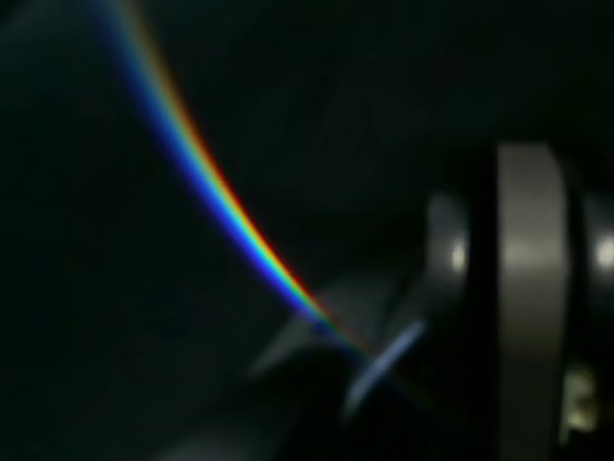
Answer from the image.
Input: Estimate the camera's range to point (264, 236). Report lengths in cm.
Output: about 12.2 centimetres
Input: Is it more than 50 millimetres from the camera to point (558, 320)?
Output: yes
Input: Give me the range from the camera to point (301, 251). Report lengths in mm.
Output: about 121 millimetres
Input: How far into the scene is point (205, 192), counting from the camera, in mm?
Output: about 123 millimetres
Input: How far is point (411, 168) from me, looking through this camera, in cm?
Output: about 11.8 centimetres
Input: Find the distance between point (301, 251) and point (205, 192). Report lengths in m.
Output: about 0.016 metres
